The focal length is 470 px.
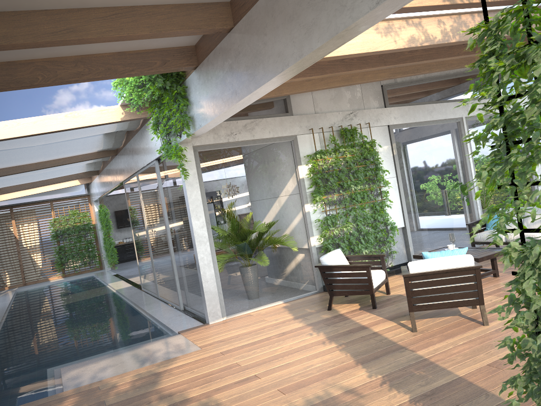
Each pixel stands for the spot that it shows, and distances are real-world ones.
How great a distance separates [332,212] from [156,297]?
4.56 m

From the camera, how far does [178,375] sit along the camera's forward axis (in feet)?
16.3

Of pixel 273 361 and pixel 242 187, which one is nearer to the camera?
pixel 273 361

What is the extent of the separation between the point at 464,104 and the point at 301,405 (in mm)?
2666

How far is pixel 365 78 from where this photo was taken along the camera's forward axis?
7.88 meters

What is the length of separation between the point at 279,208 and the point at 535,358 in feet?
18.0

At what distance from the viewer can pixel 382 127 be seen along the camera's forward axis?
8647mm

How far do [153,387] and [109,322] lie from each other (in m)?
4.37

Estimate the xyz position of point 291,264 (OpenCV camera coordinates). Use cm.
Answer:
(35, 101, 766)

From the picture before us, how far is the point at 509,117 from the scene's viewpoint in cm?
227

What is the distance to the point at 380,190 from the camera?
8357 mm

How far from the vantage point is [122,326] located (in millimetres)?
8207

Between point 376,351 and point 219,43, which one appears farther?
point 219,43

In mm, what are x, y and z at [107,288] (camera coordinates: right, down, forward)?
(-4669, 2459, 13422)

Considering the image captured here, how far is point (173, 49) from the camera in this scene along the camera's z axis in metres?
5.58

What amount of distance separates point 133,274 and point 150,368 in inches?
419

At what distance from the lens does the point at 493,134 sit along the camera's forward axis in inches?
90.0

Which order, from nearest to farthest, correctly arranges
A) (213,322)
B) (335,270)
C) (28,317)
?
(335,270)
(213,322)
(28,317)

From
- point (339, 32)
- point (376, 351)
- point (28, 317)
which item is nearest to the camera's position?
point (339, 32)

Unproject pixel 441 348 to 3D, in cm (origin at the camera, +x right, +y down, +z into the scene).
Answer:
(164, 139, 447)

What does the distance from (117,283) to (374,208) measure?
345 inches

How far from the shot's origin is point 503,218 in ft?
7.76

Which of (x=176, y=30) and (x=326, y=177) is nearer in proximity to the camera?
(x=176, y=30)
